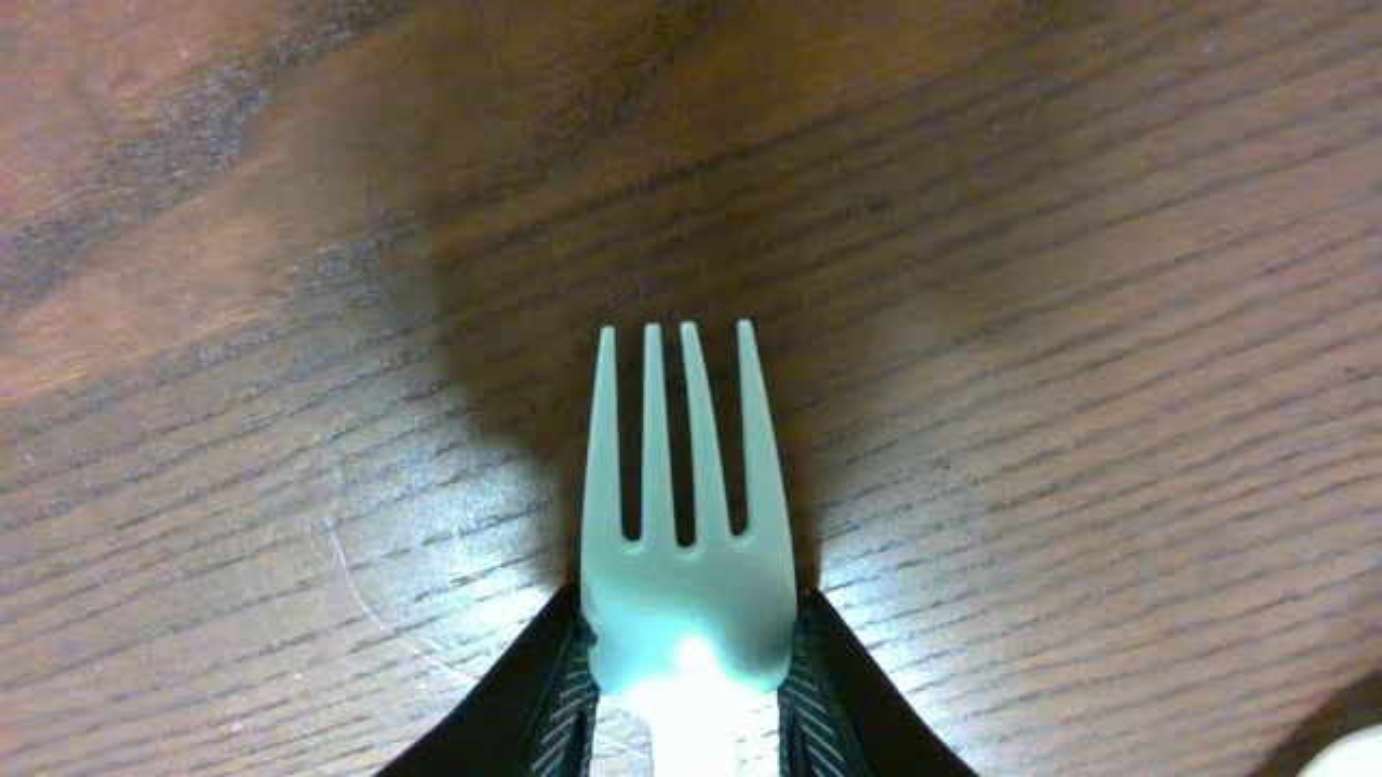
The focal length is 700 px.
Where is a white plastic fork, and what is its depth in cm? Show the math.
Position in the image: (687, 607)
Endpoints: (582, 552), (792, 547)
Apparent size = √((792 − 582)² + (552 − 547)²) = 210 px
True size ≈ 2.6 cm
Depth = focal length × true size ÷ apparent size = 700 × 2.6 ÷ 210 = 8.7 cm
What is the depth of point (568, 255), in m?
0.077
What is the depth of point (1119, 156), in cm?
7.2
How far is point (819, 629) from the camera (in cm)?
8.2
